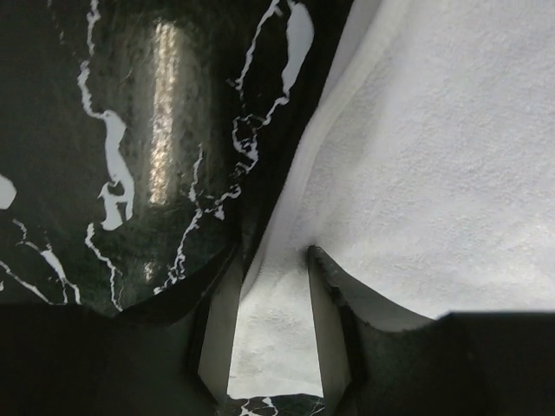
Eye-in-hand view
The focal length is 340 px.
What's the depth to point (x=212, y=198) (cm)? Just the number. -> 13.9
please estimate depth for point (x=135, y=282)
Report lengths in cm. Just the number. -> 16.1
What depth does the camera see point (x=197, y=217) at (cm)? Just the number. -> 14.3
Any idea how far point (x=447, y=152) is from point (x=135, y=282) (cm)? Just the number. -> 14.9
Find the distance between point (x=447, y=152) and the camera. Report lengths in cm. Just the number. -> 13.0
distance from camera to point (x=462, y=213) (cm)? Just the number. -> 14.5
